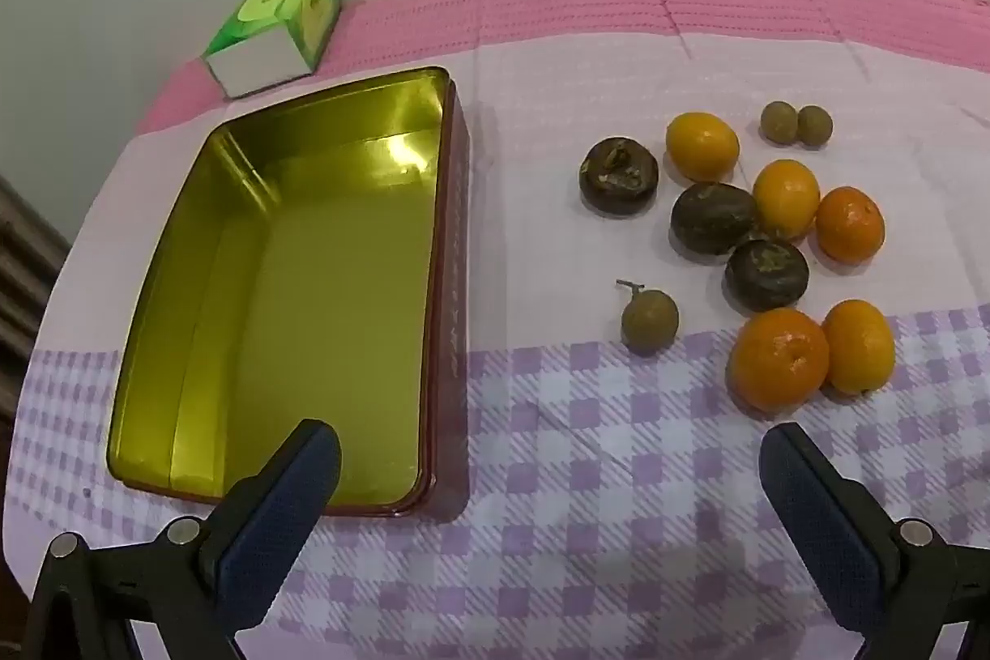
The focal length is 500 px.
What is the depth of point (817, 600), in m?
0.147
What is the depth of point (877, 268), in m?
0.220
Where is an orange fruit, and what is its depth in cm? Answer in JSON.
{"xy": [778, 364], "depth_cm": 17.3}
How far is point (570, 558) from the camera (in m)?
0.172
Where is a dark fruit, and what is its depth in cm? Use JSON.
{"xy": [620, 174], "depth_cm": 24.2}
